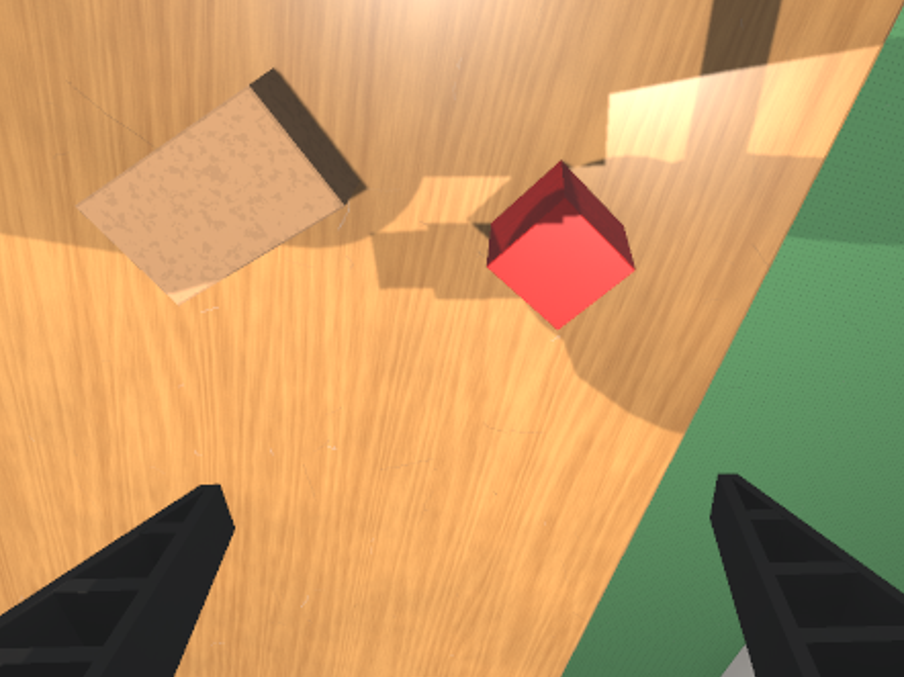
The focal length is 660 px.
With respect to the gripper, is pixel <76, 430> located on the left or on the right? Answer: Left.
With respect to the gripper, is the box at <223, 191> located on the left or on the right? Answer: Left.
With respect to the gripper, is the block at <559, 246> located on the left or on the right? Answer: Right.
